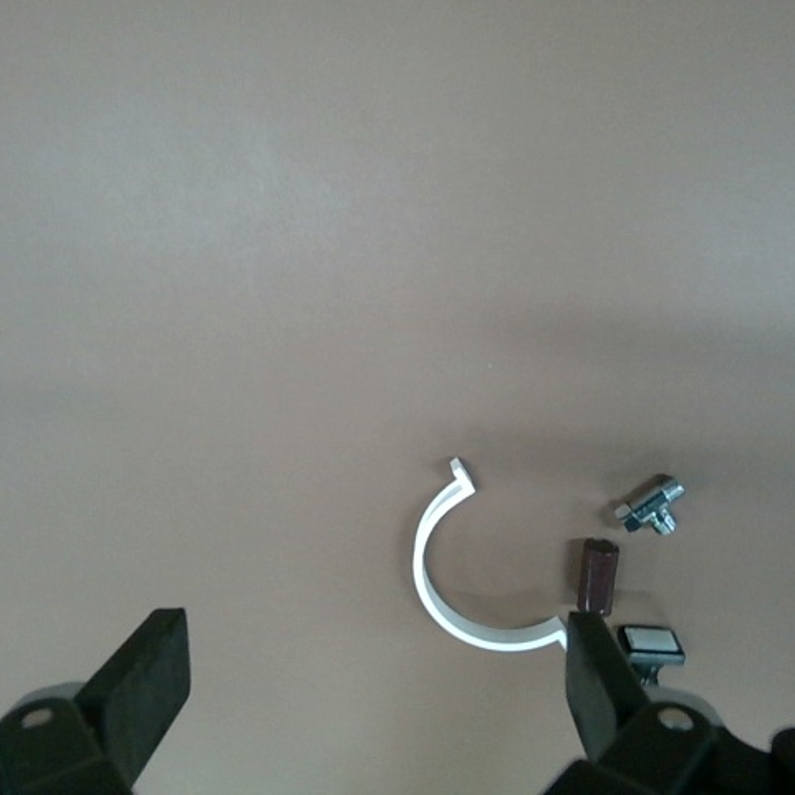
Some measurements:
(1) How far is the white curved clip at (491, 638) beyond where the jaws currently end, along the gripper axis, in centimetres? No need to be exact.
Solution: The white curved clip at (491, 638) is 39 centimetres ahead.
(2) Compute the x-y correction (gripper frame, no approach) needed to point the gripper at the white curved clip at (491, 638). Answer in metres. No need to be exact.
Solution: The in-plane displacement from the gripper axis to the white curved clip at (491, 638) amounts to 0.07 metres right and 0.18 metres down.
